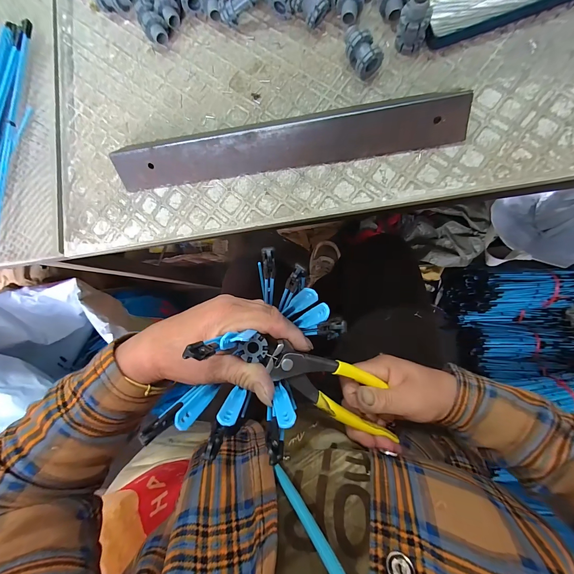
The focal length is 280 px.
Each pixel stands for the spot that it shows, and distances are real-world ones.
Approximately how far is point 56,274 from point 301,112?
115.6 cm

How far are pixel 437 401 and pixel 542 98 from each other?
26.7 centimetres

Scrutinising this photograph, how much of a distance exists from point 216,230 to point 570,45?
1.096 ft

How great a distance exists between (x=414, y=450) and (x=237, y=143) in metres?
0.341

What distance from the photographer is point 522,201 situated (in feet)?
2.748

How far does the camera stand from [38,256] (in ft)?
0.980

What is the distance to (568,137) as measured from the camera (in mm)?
222

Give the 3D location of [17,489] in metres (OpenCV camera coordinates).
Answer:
(-0.202, 0.153, 0.209)

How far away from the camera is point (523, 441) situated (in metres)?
0.236

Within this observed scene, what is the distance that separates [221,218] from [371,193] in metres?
0.140

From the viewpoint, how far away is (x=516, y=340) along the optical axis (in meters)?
0.807

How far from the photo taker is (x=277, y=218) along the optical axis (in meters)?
0.259

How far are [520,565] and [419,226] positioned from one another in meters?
0.806

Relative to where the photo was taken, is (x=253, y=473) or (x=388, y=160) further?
(x=388, y=160)

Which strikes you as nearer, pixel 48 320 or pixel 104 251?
pixel 104 251

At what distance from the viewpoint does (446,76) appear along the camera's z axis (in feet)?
0.793

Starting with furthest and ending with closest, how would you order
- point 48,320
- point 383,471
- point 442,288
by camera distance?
point 442,288, point 48,320, point 383,471

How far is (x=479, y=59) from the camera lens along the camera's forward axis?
23.8cm

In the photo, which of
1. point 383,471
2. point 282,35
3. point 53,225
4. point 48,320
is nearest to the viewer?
point 383,471

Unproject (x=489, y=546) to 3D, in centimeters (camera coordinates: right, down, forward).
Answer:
(12.0, 15.3, 16.4)

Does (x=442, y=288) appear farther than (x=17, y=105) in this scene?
Yes

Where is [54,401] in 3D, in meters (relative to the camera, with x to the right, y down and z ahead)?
(-0.185, 0.091, 0.221)

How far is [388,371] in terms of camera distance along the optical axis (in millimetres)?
257
